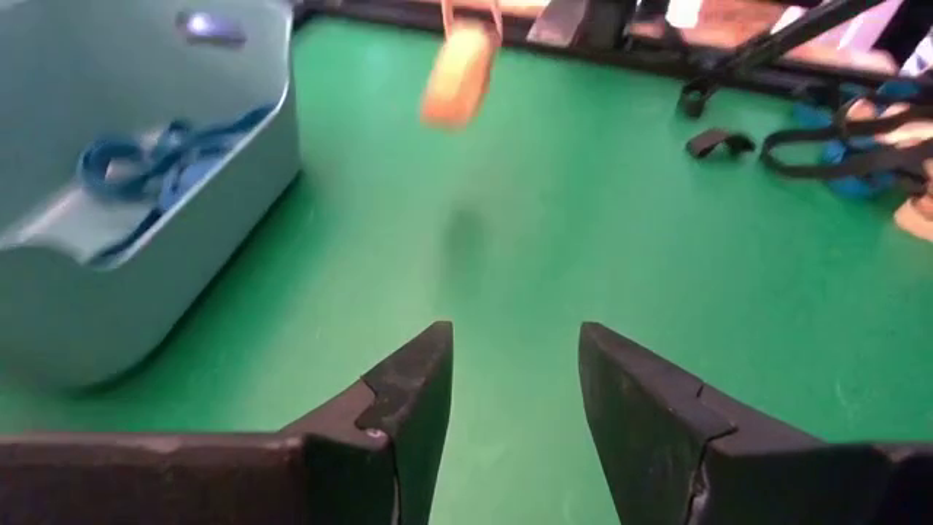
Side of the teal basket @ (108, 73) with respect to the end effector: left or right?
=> Left, judging by the image.
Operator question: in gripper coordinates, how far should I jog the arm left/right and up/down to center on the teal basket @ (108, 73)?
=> Move 11.6 in to the left and 2.9 in up.
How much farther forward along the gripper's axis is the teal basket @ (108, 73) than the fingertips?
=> 11.8 in or so.
